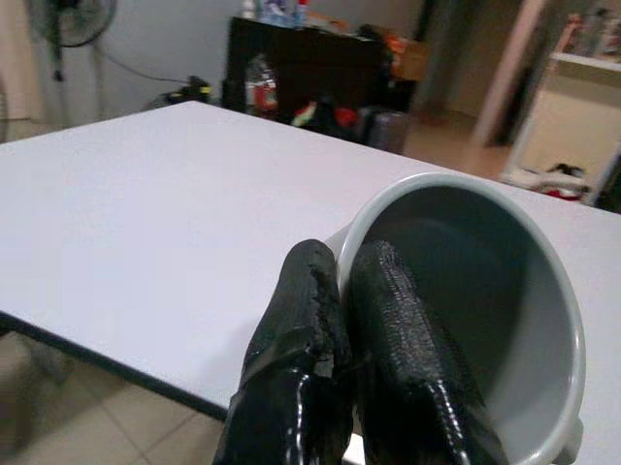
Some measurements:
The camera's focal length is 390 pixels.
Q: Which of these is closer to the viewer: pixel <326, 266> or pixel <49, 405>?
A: Pixel <326, 266>
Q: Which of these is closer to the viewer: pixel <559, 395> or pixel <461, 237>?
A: Pixel <559, 395>
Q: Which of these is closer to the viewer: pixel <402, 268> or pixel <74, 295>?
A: Pixel <402, 268>
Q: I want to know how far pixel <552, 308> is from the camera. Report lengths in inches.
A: 4.0 inches
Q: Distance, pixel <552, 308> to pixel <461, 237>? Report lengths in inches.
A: 1.1 inches
